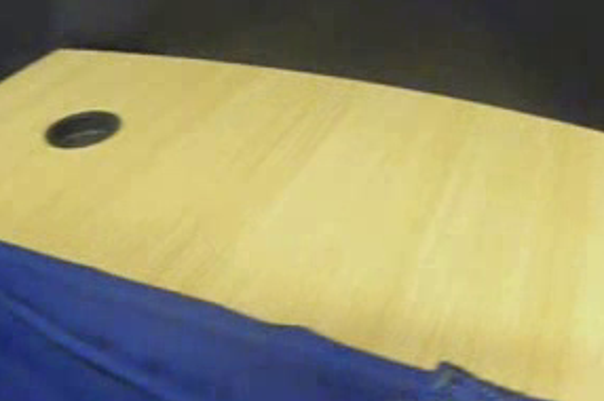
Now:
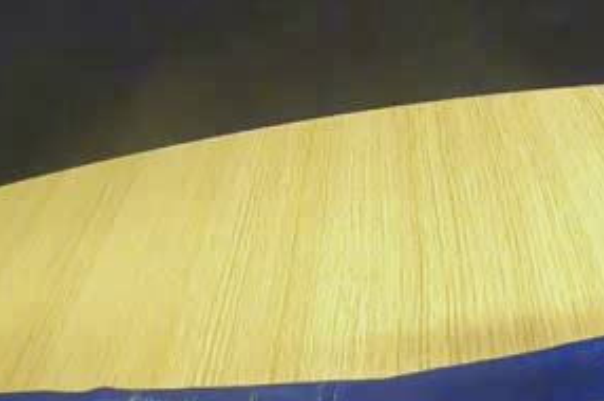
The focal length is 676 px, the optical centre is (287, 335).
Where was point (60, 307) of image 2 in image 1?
[242, 212]
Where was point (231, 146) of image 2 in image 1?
[479, 117]
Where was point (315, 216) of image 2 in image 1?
[580, 225]
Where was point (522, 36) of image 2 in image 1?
out of view
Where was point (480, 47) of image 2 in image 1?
out of view
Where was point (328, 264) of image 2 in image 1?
[596, 283]
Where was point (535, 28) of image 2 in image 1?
out of view
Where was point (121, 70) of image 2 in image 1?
out of view
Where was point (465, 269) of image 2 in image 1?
out of view
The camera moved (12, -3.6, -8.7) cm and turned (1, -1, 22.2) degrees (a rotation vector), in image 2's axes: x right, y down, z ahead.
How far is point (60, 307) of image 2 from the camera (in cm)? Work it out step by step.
In image 1: (242, 212)
Lens distortion: too large to triangulate
Depth by eye ≈ 47.1 cm
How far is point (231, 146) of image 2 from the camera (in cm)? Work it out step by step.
In image 1: (479, 117)
Lens distortion: too large to triangulate
Depth by eye ≈ 55.4 cm
